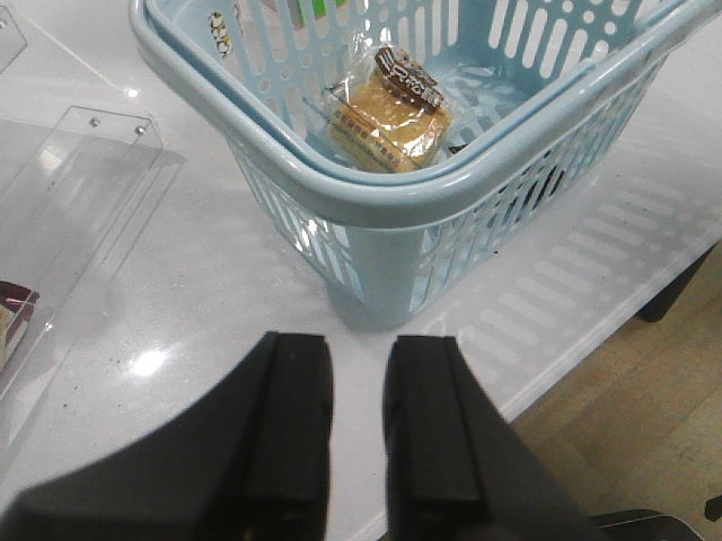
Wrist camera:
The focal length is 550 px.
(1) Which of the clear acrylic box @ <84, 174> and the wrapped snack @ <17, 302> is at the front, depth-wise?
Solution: the wrapped snack
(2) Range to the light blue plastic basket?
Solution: 24.0 cm
